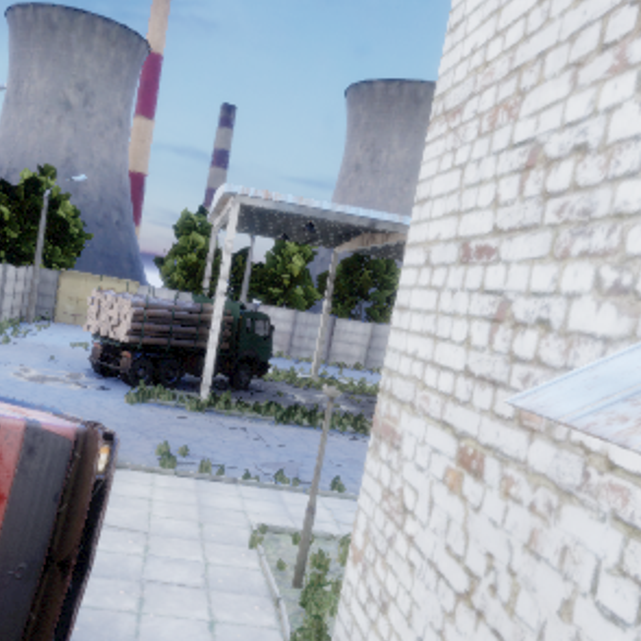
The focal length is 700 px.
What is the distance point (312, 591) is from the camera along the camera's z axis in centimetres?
1032

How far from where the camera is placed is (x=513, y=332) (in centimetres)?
582

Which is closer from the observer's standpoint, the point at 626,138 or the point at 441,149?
the point at 626,138

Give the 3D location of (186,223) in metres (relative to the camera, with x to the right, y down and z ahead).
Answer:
(-12.98, -9.01, 65.49)

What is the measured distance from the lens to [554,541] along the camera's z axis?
4756 mm

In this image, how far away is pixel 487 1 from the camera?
767 centimetres

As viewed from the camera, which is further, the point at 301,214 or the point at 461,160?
the point at 301,214

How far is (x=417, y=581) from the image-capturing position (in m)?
6.72

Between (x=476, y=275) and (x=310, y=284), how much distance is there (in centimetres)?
5055

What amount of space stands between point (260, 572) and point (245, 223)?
86.2ft

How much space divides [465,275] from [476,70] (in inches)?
88.9

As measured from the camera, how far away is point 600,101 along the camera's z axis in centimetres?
524

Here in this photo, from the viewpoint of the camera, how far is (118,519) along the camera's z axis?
486 inches

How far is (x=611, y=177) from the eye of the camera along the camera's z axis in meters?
4.94

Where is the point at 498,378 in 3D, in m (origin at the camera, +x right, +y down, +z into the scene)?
(1.42, 0.50, 5.93)

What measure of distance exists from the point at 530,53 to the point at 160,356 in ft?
77.0

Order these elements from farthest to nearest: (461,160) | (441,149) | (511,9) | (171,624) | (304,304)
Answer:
(304,304)
(171,624)
(441,149)
(461,160)
(511,9)

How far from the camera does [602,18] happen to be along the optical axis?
5.43m

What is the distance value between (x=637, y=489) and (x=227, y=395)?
24.0 metres

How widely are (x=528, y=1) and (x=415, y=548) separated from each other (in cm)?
518

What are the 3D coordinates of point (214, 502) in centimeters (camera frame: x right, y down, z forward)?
(-234, 397, 1472)

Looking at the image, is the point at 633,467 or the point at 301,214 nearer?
the point at 633,467

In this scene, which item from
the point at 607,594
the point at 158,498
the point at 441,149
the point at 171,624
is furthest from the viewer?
the point at 158,498
